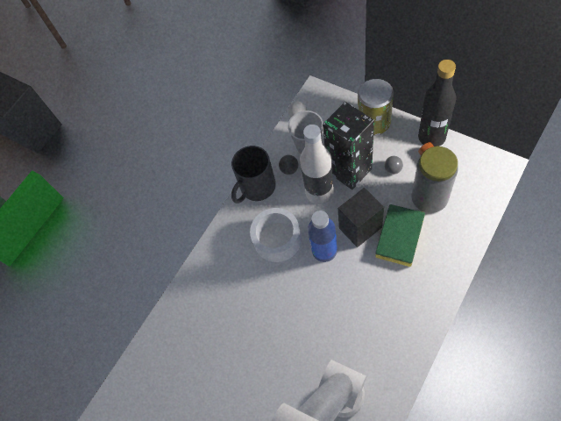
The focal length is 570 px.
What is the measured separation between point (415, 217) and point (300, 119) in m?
0.322

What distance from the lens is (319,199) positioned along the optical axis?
1181 mm

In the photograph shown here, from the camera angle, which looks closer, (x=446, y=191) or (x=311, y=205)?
(x=446, y=191)

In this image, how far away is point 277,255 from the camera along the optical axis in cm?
112.5

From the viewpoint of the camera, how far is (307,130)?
1011mm

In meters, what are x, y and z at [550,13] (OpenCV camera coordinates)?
(0.593, -0.433, 1.251)

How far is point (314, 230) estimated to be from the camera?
103.7 cm

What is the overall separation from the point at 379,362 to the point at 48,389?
1438mm

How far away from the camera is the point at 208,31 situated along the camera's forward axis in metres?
2.666

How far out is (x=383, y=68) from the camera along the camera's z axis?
1.711 metres

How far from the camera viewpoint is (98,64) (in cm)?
265.8

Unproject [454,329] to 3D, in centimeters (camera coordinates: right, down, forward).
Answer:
(59.2, 40.4, 193.3)

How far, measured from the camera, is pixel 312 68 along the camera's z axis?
8.183ft

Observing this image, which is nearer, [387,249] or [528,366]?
[387,249]

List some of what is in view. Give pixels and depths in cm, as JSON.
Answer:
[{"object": "sponge", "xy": [400, 235], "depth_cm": 112.2}, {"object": "bottle", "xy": [323, 237], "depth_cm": 104.1}, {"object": "box", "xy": [350, 144], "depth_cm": 104.9}]

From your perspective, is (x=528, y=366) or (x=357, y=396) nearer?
(x=357, y=396)

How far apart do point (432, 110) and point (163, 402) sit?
76.0 centimetres

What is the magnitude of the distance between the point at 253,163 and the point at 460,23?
0.645 metres
